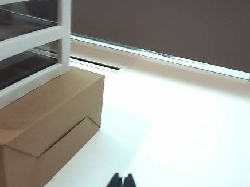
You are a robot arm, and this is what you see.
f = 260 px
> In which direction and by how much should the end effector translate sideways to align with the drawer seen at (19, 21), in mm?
left: 127
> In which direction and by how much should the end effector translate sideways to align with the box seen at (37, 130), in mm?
left: 99
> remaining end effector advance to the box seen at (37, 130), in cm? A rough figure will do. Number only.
12
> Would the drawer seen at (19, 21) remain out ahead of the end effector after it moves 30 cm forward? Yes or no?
No
